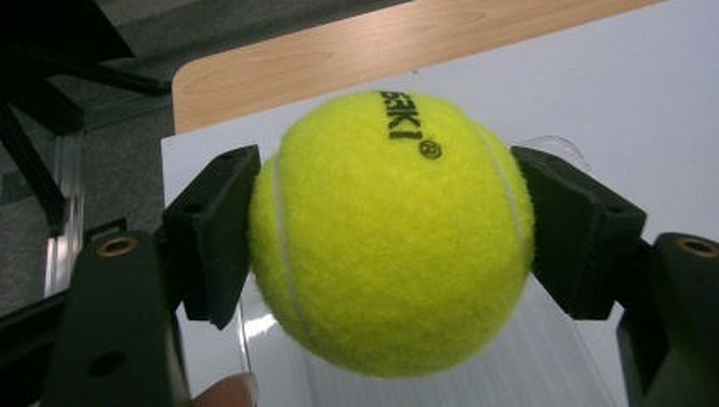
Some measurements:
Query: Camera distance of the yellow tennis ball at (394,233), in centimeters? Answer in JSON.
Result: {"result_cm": 5.9}
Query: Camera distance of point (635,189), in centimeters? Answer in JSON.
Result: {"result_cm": 23.1}
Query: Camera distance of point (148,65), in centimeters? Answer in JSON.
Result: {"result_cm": 126.3}
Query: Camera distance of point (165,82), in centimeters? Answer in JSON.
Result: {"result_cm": 121.3}
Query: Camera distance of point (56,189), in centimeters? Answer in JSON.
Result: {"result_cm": 104.0}
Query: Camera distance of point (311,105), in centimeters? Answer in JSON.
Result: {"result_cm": 28.3}
